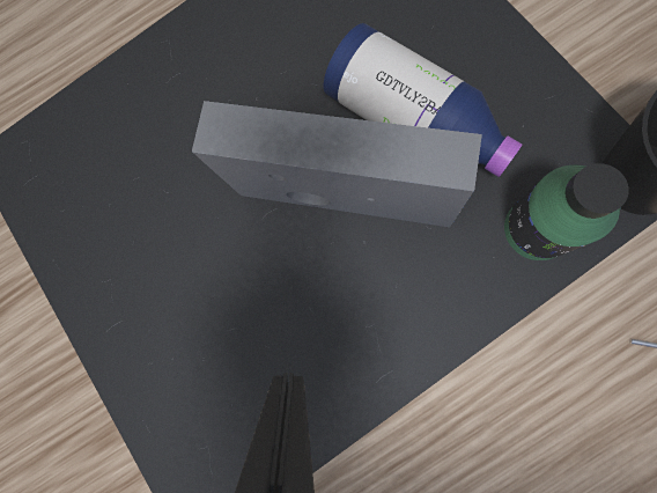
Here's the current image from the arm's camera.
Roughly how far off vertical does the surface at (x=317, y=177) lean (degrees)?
0
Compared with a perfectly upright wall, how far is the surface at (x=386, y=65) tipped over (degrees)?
90
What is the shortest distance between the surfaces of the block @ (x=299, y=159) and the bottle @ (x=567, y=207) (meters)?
0.042
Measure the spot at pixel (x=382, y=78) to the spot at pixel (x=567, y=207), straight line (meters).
0.163
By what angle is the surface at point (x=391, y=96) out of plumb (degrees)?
57
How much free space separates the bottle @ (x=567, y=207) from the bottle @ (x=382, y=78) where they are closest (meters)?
0.023
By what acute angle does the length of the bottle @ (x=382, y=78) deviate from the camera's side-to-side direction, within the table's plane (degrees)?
37
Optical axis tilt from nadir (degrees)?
11
